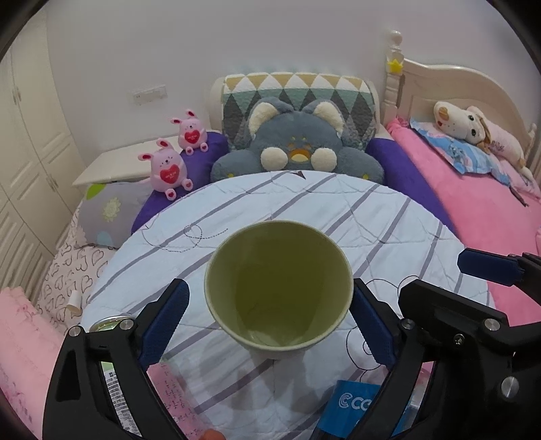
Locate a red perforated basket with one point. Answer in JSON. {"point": null}
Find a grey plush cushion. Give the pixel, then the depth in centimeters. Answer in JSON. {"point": [297, 152], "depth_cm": 70}
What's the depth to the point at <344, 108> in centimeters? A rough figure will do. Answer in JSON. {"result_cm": 71}
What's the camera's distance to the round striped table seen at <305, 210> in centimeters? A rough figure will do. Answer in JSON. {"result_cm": 27}
